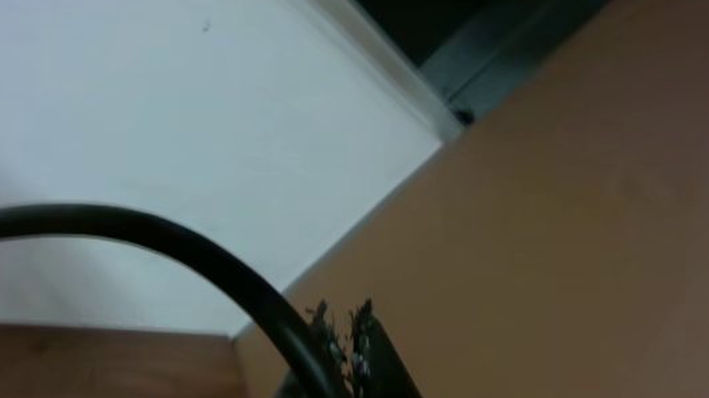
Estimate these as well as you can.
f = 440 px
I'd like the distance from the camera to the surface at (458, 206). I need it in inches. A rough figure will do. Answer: About 17in.
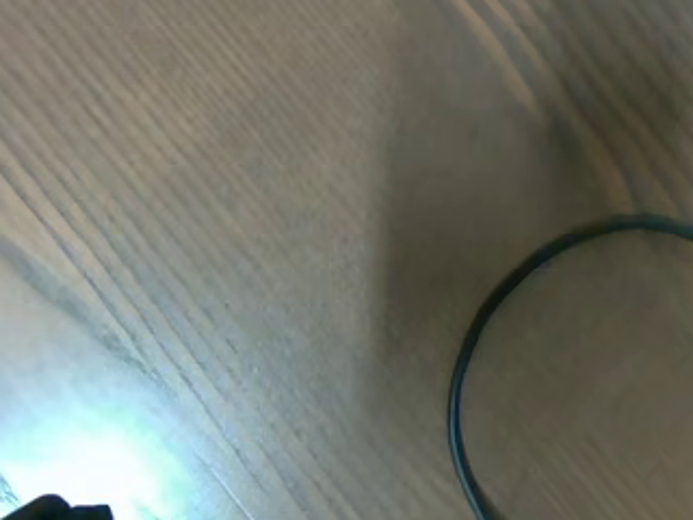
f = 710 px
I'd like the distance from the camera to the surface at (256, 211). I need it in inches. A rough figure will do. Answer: About 11in.
